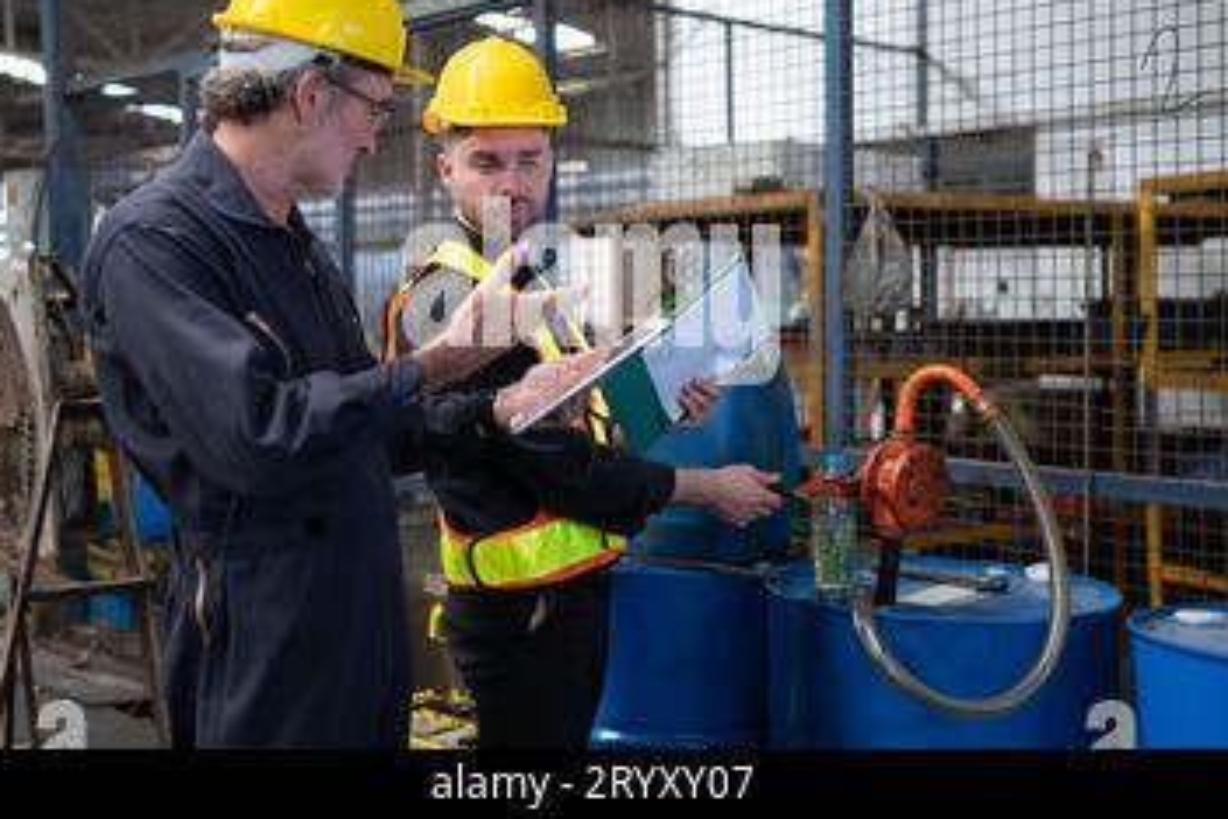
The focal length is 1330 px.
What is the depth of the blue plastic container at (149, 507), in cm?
548.4
